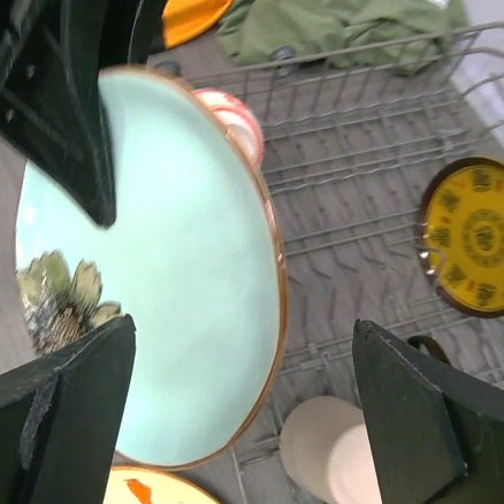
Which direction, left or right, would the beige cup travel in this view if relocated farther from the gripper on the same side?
Right.

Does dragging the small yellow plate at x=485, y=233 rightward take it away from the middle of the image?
Yes.

